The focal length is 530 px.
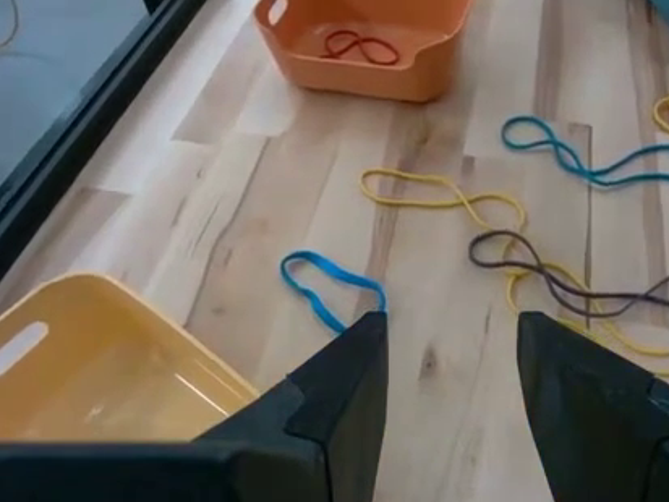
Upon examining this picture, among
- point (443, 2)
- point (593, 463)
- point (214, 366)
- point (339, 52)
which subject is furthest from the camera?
point (339, 52)

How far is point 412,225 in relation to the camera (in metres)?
0.332

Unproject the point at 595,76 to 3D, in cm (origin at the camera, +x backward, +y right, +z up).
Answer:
(-38.0, 20.2, 13.5)

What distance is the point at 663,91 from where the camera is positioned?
14.21 inches

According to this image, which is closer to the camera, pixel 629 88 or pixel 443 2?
pixel 629 88

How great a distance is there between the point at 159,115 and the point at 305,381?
0.399 m

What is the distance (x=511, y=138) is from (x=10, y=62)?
2.268 metres

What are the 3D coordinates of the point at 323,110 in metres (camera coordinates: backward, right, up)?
(-0.405, -0.008, 0.107)

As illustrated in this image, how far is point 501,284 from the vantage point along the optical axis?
0.979 feet

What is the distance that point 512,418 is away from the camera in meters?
0.256

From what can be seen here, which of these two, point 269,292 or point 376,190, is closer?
point 269,292

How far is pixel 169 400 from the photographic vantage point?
290mm

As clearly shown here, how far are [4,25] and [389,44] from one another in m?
2.384

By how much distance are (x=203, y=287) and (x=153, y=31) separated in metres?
0.265

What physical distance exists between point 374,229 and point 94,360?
175 millimetres

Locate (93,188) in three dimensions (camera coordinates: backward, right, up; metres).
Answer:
(-0.396, -0.169, 0.044)

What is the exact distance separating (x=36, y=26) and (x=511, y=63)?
2.353m

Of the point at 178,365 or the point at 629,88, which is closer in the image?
the point at 178,365

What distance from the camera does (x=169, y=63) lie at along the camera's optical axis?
0.466m

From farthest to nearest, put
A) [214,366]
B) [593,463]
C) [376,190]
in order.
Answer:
1. [376,190]
2. [214,366]
3. [593,463]

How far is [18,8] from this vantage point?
7.570 ft

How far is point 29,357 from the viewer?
0.286 meters

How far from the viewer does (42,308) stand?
10.98 inches
